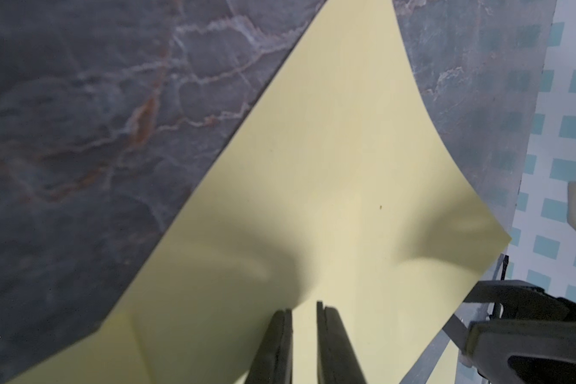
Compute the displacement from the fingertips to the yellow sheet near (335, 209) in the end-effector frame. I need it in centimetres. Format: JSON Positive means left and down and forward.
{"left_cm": -1.3, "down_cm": -2.8, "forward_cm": 2.3}
